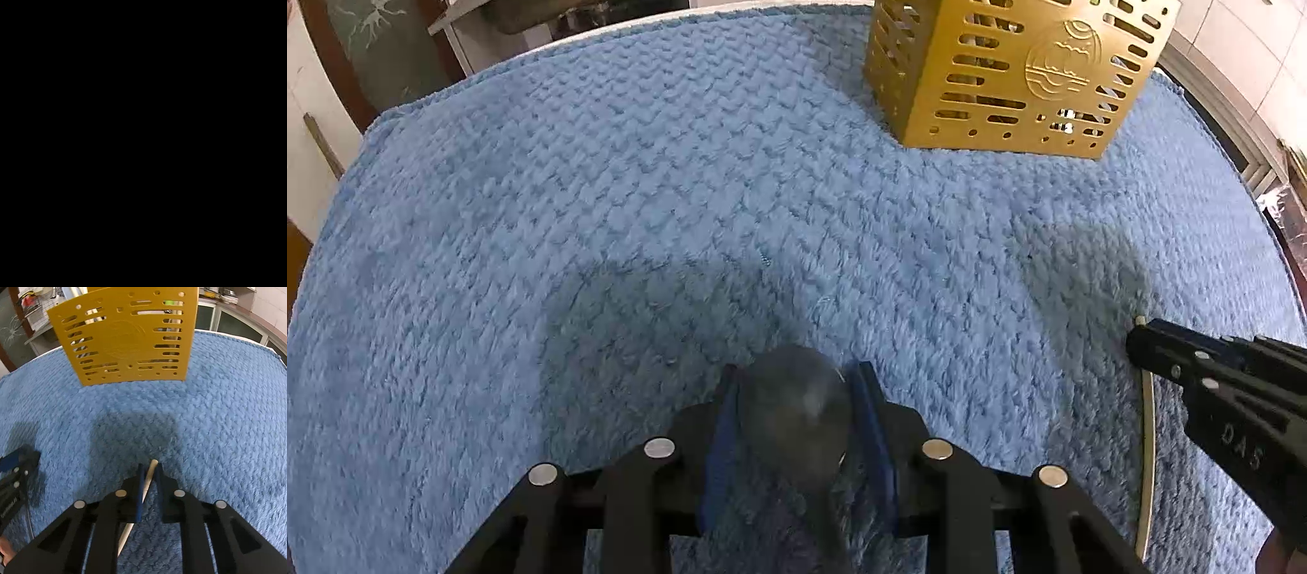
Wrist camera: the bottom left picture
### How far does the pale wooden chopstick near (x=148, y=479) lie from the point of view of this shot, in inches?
Estimated at 4.7 in.

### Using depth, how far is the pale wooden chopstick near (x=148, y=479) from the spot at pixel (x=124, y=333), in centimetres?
About 14.8 cm.

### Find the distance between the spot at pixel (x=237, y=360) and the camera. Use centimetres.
19.6 cm.

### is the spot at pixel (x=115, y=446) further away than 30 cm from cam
No.

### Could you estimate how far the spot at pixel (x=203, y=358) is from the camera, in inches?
7.7 in or so.

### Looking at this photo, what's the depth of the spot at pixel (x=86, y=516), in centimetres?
About 6.2 cm.

